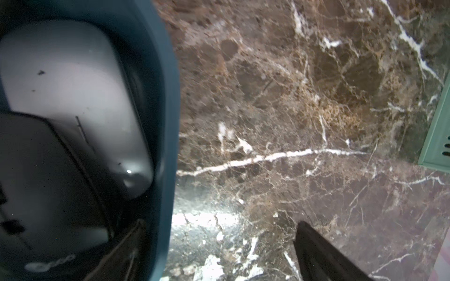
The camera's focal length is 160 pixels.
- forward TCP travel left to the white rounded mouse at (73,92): 3.1 cm
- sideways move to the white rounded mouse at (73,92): 8.5 cm to the left
